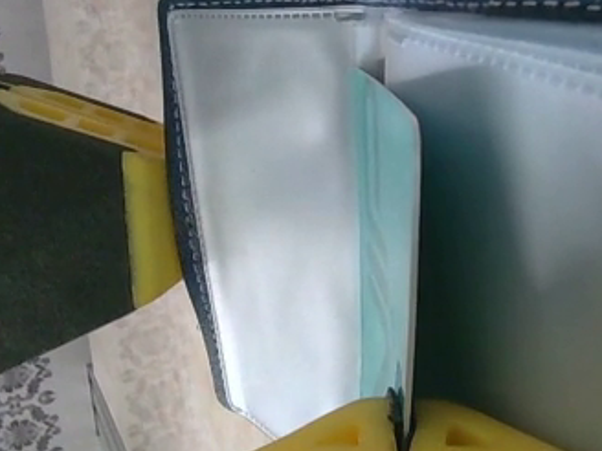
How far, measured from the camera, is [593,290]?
7.8cm

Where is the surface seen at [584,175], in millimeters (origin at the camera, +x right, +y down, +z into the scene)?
(31, -5, 77)

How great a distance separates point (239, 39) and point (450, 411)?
0.273 feet

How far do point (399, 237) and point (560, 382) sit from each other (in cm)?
2.9

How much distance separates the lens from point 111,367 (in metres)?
0.587

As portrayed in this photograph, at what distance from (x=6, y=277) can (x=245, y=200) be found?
52 mm

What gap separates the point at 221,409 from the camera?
262 millimetres

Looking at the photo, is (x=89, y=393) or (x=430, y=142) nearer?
(x=430, y=142)

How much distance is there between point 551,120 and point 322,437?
0.044 metres

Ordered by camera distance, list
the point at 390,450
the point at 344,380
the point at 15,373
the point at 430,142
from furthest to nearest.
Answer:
the point at 15,373 → the point at 344,380 → the point at 430,142 → the point at 390,450

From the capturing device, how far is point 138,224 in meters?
0.161

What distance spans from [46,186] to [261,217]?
1.76 inches

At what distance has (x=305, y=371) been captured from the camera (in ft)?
0.490

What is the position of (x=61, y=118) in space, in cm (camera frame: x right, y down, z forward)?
(-5.1, -2.3, 16.2)

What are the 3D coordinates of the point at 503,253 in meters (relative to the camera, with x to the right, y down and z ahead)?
(0.026, 0.004, 0.091)

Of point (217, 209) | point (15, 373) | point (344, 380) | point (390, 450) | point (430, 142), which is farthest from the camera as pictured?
point (15, 373)

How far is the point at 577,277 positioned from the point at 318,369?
0.242 ft

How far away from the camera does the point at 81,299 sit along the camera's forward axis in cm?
16.5

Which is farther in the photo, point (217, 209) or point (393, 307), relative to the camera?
point (217, 209)

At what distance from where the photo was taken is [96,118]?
0.581ft

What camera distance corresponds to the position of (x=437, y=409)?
86mm

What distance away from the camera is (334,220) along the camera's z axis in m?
0.132

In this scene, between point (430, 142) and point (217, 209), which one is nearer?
point (430, 142)
